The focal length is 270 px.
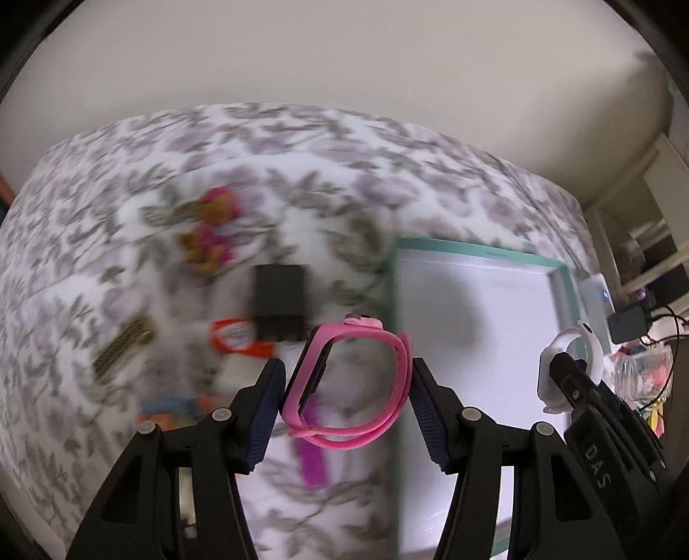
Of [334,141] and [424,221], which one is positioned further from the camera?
[334,141]

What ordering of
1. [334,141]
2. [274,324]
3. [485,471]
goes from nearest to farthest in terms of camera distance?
[485,471], [274,324], [334,141]

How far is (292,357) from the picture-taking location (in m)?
0.193

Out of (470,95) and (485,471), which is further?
(470,95)

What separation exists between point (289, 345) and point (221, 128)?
297 mm

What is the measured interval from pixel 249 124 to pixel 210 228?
189 mm

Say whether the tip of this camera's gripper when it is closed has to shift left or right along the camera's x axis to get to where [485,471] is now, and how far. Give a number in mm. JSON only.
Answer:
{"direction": "right", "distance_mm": 34}

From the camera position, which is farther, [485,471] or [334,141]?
[334,141]

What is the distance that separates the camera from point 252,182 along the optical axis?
0.240m

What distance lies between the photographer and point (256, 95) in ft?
0.954

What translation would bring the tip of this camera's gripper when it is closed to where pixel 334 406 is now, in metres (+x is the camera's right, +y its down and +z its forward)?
(-0.006, 0.047, 0.053)

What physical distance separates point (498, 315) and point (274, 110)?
1.230 feet

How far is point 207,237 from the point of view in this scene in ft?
0.635

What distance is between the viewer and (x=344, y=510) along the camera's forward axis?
154mm

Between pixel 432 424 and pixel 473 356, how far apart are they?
0.515ft

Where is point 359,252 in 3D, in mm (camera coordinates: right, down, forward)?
(14, -38, 229)

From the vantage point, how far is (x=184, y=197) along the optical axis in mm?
225

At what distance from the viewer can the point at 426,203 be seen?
0.259m

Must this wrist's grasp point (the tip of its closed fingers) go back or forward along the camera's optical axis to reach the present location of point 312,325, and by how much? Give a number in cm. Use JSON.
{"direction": "forward", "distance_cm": 7.2}

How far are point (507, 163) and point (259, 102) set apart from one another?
15.30 inches

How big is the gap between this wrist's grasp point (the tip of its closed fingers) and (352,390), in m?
0.069

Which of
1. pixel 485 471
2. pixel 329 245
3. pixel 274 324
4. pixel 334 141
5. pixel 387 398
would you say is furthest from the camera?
pixel 334 141

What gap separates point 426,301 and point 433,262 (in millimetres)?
39

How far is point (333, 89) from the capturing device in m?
0.284

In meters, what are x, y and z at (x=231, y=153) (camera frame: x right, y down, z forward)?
(-0.130, -0.167, 0.257)

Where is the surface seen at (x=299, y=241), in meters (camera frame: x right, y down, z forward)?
(-0.039, -0.048, 0.226)

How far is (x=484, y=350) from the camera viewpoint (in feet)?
0.688
